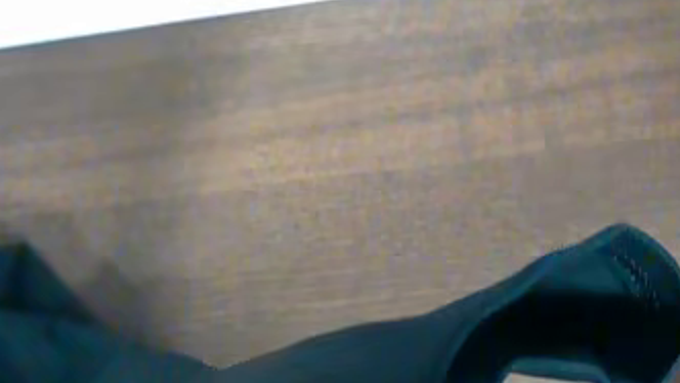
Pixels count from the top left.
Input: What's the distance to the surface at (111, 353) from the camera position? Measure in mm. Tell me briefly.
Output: Relative to the camera, the surface at (111, 353) sits at a depth of 478 millimeters.
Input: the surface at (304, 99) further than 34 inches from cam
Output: no
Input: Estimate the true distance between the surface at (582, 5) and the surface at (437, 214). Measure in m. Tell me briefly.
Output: The Euclidean distance from the surface at (582, 5) to the surface at (437, 214) measures 0.197 meters.
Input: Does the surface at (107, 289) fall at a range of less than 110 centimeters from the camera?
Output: yes
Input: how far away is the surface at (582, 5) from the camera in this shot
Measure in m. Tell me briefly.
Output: The distance from the camera to the surface at (582, 5) is 0.504 meters.
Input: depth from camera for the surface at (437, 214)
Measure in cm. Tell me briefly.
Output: The camera is separated from the surface at (437, 214) by 47.8 centimeters.
